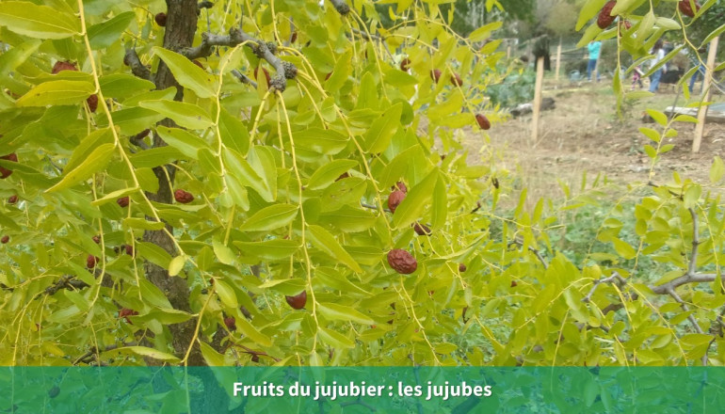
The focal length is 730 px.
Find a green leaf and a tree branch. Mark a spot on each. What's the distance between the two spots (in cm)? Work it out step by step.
Green leaf: pixel (56, 93), depth ≈ 52.1 cm
Tree branch: pixel (255, 47), depth ≈ 65.5 cm
Gap across the image ≈ 13.7 cm
Depth gap = 65.5 - 52.1 = 13.4 cm
Distance = sqrt(gap across the image^2 + depth gap^2) = sqrt(13.7^2 + 13.4^2) = 19.2 cm
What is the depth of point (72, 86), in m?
0.523
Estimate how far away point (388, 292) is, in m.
0.654
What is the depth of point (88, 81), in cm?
53.9
